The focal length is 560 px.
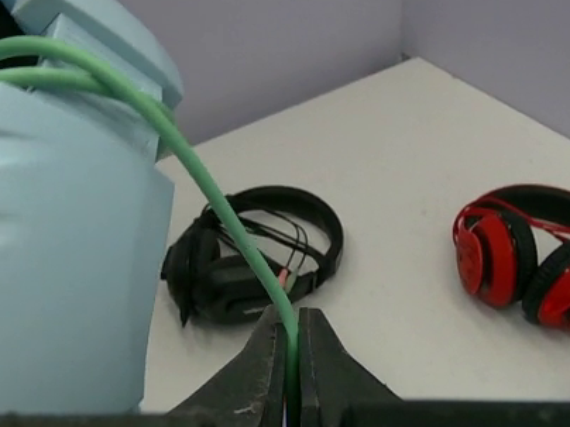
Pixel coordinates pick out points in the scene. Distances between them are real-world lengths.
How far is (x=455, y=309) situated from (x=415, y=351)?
6.4cm

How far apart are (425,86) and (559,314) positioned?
477 mm

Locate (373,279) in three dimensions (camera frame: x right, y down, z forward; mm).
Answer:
(92, 69, 574)

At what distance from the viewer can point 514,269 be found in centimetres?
47.6

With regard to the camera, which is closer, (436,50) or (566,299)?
(566,299)

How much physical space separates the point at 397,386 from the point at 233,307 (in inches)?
6.40

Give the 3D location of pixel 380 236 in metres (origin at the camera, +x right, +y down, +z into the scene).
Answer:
(0.107, 0.026, 0.620)

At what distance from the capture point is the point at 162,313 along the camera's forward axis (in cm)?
57.3

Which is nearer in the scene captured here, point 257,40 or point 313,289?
point 313,289

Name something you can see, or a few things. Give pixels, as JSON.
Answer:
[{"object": "thin mint-green cable", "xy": [219, 206]}]

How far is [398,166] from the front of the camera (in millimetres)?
709

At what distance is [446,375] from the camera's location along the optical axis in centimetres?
48.2

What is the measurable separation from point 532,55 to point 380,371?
48.0 centimetres

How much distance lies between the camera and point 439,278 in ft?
1.856

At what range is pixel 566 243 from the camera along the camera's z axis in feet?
1.563

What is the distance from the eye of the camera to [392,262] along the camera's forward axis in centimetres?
58.8

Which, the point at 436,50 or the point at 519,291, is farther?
the point at 436,50

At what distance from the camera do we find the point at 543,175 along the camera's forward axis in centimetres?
66.5
